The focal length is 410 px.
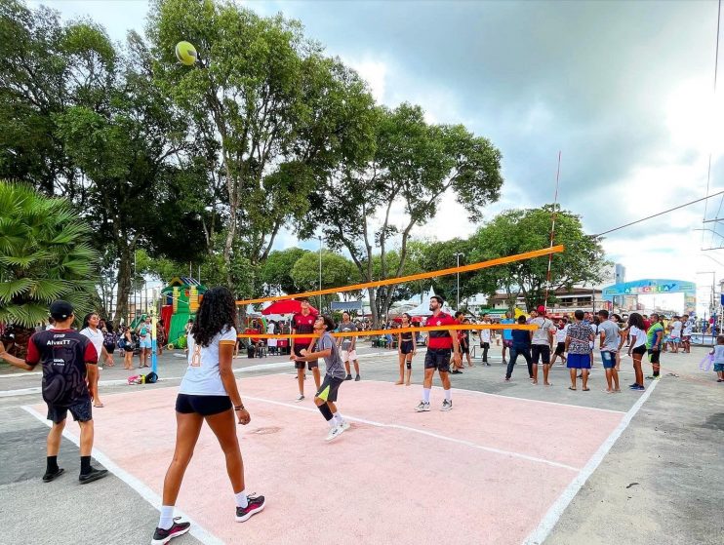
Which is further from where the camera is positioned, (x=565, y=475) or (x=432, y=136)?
(x=432, y=136)

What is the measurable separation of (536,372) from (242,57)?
1559cm

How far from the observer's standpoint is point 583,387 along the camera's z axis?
947 centimetres

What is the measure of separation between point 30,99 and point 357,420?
69.3ft

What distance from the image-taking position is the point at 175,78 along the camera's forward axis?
1744 cm

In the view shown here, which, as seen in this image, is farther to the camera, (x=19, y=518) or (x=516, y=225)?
(x=516, y=225)

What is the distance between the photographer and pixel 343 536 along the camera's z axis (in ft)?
10.2

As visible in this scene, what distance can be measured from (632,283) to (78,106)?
47.0 metres

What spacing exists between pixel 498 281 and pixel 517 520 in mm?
41253

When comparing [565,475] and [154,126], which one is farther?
[154,126]

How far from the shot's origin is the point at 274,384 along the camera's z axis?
1056cm

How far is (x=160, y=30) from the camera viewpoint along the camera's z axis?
1658 cm

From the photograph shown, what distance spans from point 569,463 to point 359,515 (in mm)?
2651

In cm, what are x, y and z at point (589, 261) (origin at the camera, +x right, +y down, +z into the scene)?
(2180, -103, 3928)

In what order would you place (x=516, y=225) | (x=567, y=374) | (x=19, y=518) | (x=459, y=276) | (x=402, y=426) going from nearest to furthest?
1. (x=19, y=518)
2. (x=402, y=426)
3. (x=567, y=374)
4. (x=516, y=225)
5. (x=459, y=276)

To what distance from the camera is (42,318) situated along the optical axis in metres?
12.0

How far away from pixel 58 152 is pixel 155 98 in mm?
4944

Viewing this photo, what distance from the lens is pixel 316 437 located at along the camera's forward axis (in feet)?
18.5

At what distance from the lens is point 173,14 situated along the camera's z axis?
52.7 feet

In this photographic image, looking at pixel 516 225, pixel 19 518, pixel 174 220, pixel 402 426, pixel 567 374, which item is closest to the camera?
pixel 19 518

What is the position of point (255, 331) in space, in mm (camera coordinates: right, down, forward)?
(-5787, 3224, 22234)

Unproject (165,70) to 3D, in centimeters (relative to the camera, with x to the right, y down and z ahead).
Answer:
(-839, -862, 1752)

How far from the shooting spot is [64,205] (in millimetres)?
14398
